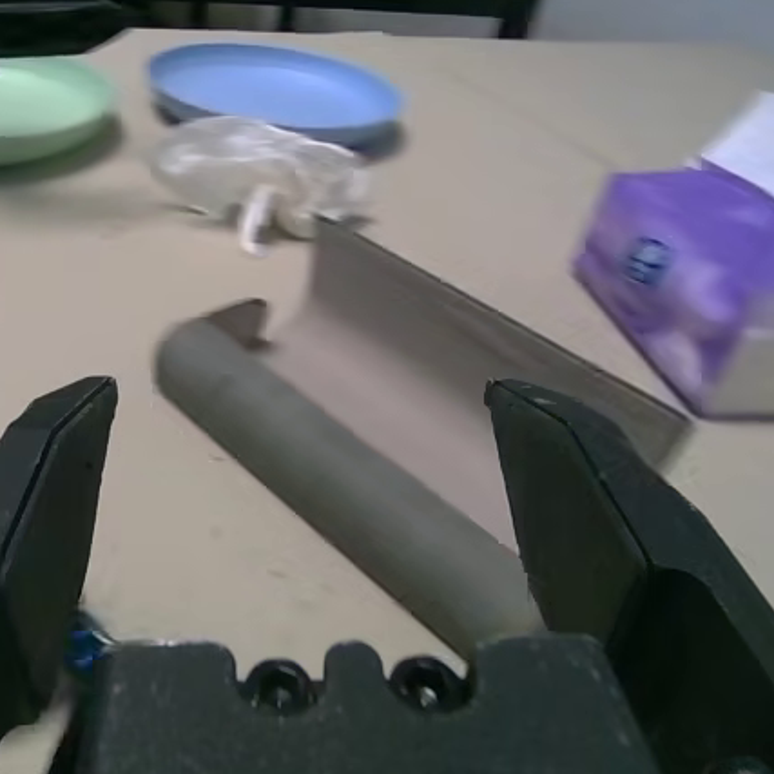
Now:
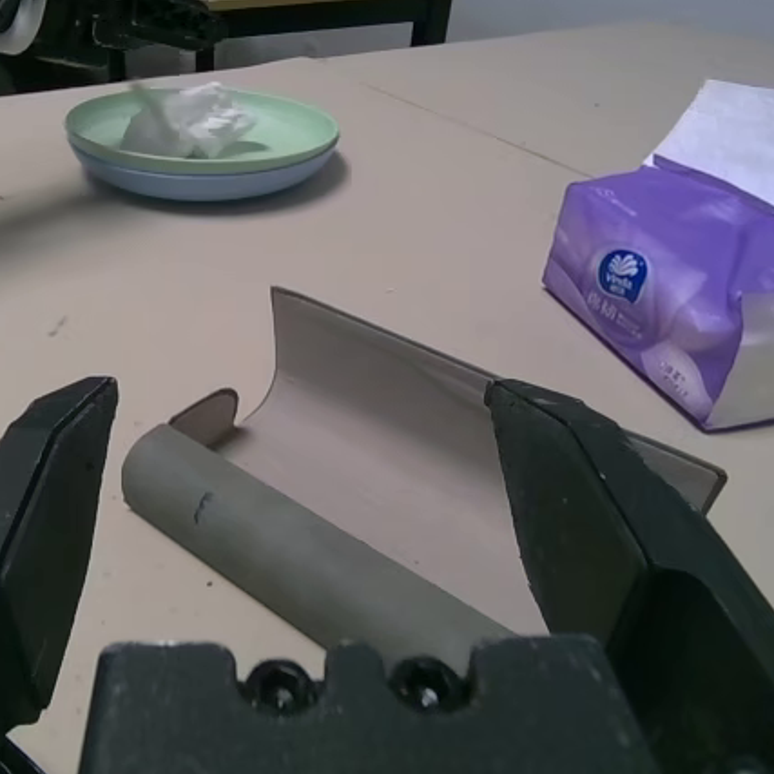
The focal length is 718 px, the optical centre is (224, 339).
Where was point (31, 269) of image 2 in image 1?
[96, 182]
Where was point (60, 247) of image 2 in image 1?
[125, 167]
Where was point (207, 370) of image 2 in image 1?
[244, 291]
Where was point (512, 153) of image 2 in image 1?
[569, 149]
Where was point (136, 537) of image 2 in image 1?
[160, 413]
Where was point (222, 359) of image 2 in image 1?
[259, 284]
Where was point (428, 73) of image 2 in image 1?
[503, 65]
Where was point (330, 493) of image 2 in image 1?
[338, 407]
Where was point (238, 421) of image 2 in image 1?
[268, 333]
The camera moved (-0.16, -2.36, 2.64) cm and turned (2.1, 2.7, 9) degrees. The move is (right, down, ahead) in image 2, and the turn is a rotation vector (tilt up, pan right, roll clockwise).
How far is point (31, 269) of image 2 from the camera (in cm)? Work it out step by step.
Match in image 1: (96, 182)
Lens distortion: small
With the camera's turn undone = (96, 182) rotated by (-2.1, -2.7, -9) degrees = (41, 232)
Shift in y = 232 - 269 = -37 px
Pixels from centre = 232 - 339 = -107 px
Depth = (focal length · move down - pixels from centre · move ahead) / shift = (718 · (-2.36) - (-107) · 2.64) / (-37) = (-1694.48 - (-282.48)) / (-37) = -1412 / (-37) = 38.2 cm
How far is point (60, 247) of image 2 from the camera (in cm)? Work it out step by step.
Match in image 1: (125, 167)
Lens distortion: small
With the camera's turn undone = (125, 167) rotated by (-2.1, -2.7, -9) degrees = (68, 213)
Shift in y = 213 - 247 = -34 px
Pixels from centre = 213 - 339 = -126 px
Depth = (focal length · move down - pixels from centre · move ahead) / shift = (718 · (-2.36) - (-126) · 2.64) / (-34) = (-1694.48 - (-332.64)) / (-34) = -1361.84 / (-34) = 40.1 cm
